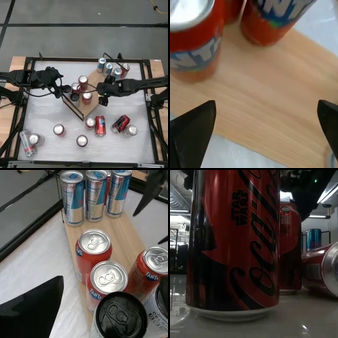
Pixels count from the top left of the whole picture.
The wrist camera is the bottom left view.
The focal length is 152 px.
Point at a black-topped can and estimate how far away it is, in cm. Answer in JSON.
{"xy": [121, 313], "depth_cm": 15.7}
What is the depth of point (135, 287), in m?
0.235
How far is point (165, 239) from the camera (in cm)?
29.3
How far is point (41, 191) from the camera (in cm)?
206.4
